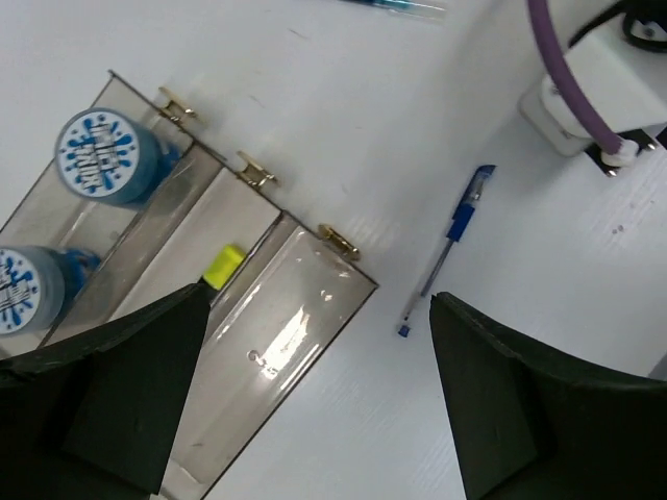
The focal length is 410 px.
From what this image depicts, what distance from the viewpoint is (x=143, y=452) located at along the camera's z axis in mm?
103

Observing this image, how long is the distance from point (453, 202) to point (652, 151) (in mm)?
154

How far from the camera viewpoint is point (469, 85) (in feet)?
1.055

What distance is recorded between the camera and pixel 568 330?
0.312m

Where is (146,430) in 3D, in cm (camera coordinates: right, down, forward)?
(-4.8, 4.5, 10.4)

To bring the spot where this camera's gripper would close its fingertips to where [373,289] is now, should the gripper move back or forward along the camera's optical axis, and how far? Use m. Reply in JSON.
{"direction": "forward", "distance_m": 0.176}

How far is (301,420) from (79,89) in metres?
0.340

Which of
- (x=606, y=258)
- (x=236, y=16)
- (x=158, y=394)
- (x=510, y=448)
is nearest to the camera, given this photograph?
(x=510, y=448)

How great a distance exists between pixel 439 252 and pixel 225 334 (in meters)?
0.185

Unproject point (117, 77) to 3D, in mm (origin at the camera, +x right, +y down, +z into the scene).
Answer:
(-184, -150, 345)

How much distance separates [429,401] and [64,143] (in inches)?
12.80

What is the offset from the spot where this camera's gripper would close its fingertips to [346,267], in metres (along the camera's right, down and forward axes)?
(0.016, -0.006, 0.178)

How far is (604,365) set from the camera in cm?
31.0

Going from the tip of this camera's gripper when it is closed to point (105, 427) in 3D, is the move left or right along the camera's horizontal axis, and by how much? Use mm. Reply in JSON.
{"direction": "left", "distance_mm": 42}

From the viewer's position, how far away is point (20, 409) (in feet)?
0.204

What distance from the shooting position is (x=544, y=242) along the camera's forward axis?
12.39 inches

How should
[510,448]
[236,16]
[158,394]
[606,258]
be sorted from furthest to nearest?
[236,16] > [606,258] > [158,394] > [510,448]

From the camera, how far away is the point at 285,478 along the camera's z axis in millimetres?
330

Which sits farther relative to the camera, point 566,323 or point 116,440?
point 566,323

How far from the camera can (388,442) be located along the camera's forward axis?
32.3 centimetres

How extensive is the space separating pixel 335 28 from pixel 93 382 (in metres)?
0.331

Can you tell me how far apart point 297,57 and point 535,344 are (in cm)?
31.1

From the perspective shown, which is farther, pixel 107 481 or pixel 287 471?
pixel 287 471

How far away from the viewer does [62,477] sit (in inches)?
2.94

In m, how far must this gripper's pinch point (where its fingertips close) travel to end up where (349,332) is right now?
0.185

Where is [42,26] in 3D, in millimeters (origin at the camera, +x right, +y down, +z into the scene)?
(-255, -199, 356)

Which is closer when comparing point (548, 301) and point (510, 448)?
point (510, 448)
